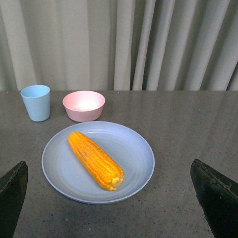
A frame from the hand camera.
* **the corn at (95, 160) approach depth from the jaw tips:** 20.5 cm
